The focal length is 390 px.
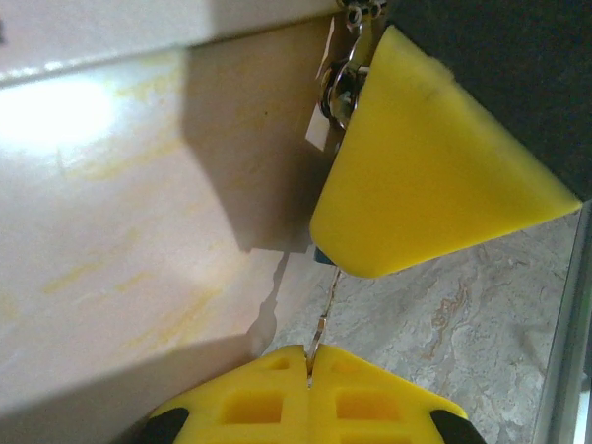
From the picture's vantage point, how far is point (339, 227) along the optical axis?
0.224 feet

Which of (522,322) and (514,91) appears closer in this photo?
(514,91)

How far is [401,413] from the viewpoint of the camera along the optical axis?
6.2 cm

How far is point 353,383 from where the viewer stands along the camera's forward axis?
7.2cm

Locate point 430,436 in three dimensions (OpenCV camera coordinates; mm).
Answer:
(20, 32, 56)

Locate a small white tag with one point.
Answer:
(318, 134)

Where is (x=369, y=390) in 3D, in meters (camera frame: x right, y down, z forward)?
(0.014, 0.031, 0.070)

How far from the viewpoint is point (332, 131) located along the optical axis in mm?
87

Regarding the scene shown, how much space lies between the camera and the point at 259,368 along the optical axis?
7.8 cm

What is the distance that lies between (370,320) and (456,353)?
0.211 ft

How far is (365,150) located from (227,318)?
0.04 meters

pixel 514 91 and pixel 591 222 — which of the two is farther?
pixel 591 222

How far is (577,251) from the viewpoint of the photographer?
1.206ft

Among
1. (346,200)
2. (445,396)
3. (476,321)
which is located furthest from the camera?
(476,321)

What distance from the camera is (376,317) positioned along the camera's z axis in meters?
0.24

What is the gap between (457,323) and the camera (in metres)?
0.26

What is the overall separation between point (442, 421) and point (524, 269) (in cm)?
31.4

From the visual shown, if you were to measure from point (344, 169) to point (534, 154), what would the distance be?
27 millimetres
